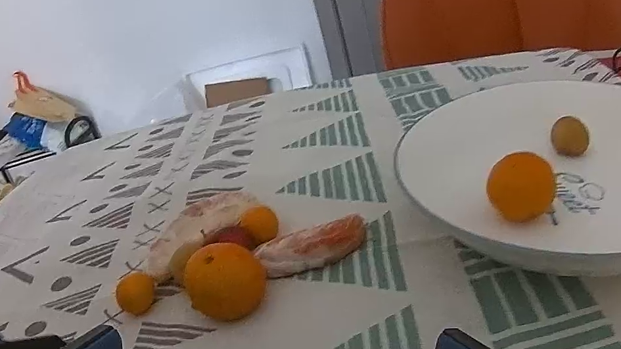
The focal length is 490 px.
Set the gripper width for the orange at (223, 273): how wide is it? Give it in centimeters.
It's about 4.2 centimeters across.
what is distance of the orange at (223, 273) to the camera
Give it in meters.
That's 0.241 meters.
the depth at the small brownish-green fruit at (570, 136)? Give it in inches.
10.8 inches or so.
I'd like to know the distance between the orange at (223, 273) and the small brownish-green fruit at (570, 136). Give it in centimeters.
Just about 23.4 centimeters.
